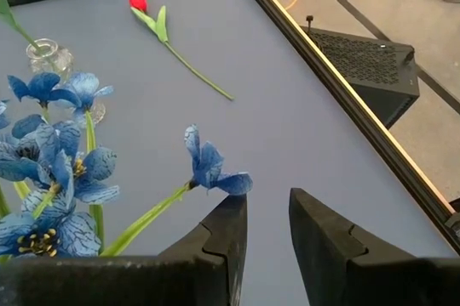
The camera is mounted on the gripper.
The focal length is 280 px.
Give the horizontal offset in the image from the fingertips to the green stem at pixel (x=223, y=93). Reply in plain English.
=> The left/right gap between the gripper fingers and the green stem at pixel (x=223, y=93) measures 1.8 inches to the left.
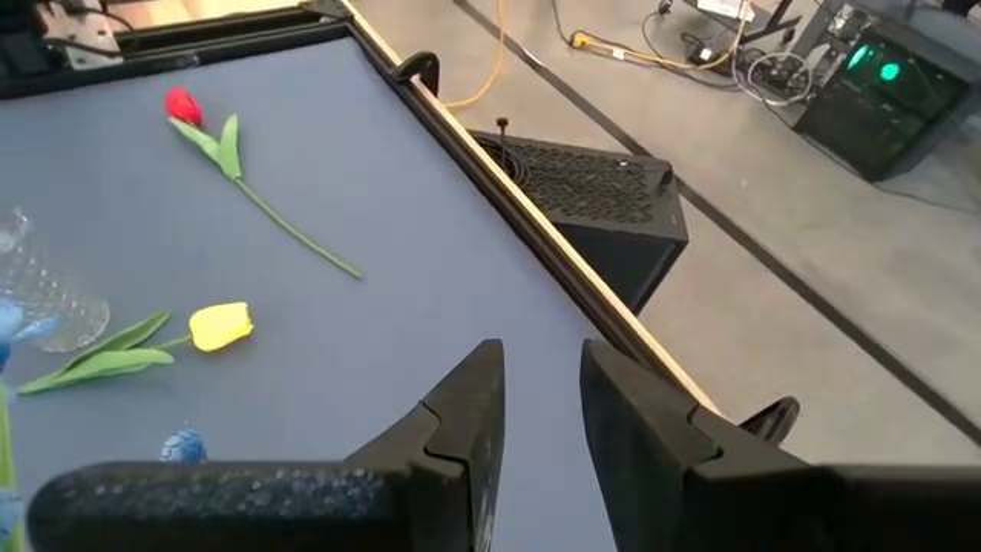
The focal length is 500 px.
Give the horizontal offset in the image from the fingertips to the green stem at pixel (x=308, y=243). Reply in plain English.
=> The left/right gap between the gripper fingers and the green stem at pixel (x=308, y=243) measures 8.0 inches to the left.
